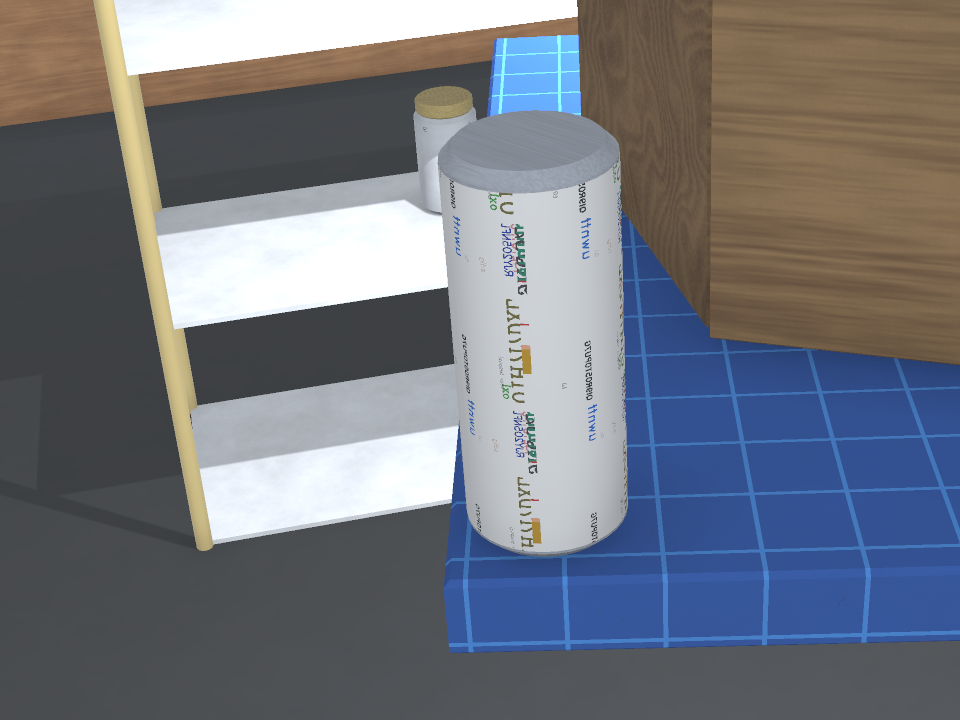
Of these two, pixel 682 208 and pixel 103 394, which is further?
pixel 103 394

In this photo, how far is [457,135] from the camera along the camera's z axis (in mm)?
477

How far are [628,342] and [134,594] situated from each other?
1169 millimetres

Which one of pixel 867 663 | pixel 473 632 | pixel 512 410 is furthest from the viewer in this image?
pixel 867 663

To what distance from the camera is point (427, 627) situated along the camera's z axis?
161.9 centimetres

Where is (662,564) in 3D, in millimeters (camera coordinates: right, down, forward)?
(58, 64, 512)

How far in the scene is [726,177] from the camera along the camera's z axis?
0.592m

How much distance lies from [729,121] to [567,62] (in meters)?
0.340

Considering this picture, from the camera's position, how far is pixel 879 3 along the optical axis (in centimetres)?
54.2

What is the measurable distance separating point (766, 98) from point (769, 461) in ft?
0.419

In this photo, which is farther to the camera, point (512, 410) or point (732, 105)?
point (732, 105)

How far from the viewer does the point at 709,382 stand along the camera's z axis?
0.605 meters

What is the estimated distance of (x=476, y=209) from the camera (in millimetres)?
459

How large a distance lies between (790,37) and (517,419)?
0.174m

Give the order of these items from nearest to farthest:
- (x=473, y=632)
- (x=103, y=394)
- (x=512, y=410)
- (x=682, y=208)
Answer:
(x=512, y=410)
(x=473, y=632)
(x=682, y=208)
(x=103, y=394)

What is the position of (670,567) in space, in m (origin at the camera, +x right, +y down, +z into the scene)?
(0.060, 0.065, 0.510)

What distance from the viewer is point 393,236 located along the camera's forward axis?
5.800 ft

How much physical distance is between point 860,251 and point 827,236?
1.3cm

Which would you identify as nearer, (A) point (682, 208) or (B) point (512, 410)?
(B) point (512, 410)

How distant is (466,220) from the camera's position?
18.25 inches

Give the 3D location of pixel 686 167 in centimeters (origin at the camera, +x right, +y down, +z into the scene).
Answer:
(8.0, -7.5, 63.2)

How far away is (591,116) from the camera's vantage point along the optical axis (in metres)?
0.766

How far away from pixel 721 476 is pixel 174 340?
3.763 ft
